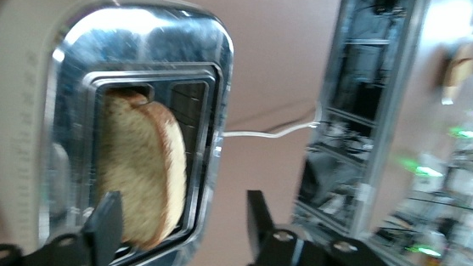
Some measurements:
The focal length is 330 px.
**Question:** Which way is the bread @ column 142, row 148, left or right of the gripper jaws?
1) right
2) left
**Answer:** 2

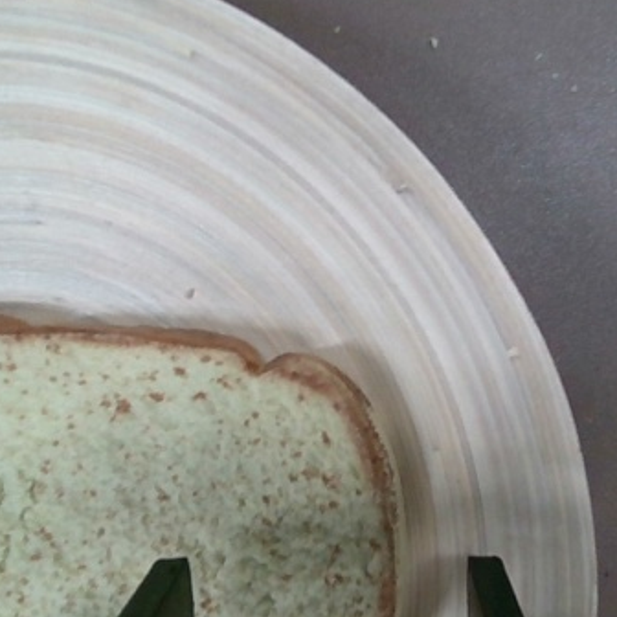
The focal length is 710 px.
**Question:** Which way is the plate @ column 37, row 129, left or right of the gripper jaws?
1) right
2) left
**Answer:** 2

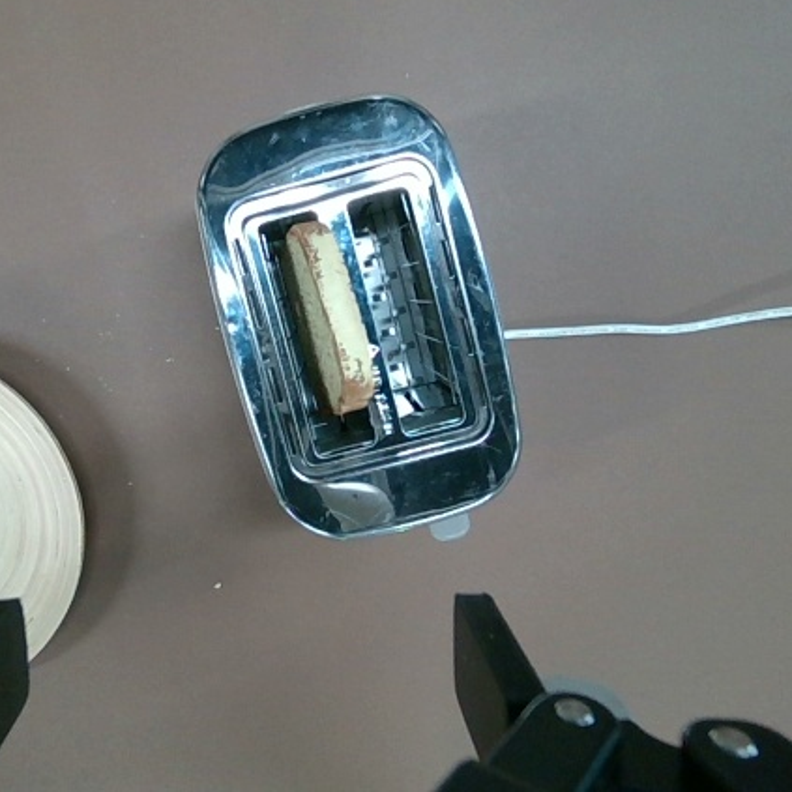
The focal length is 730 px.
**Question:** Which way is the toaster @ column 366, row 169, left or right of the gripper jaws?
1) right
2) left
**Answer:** 1

